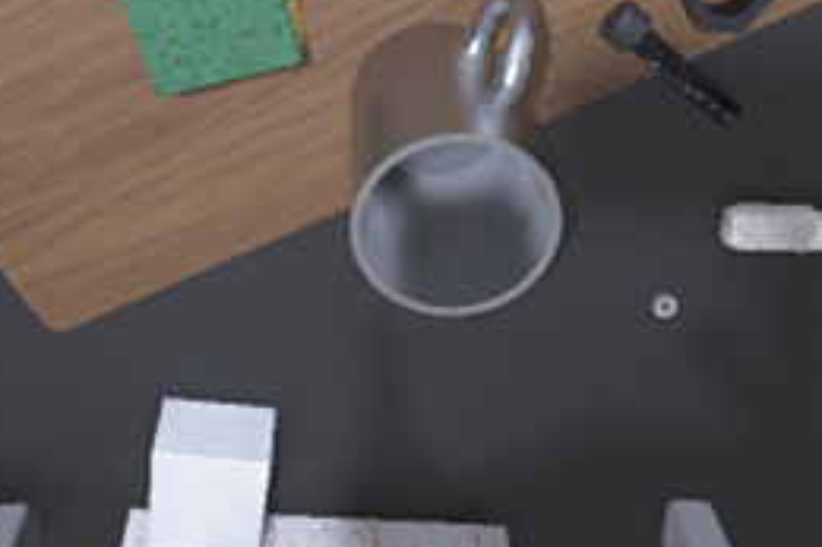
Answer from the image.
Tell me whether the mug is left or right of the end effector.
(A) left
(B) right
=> (B) right
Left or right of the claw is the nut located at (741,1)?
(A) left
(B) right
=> (B) right
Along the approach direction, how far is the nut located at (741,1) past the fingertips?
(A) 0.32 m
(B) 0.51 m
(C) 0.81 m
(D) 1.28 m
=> (A) 0.32 m
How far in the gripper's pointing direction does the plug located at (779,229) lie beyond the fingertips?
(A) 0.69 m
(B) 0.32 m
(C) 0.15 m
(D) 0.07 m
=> (B) 0.32 m
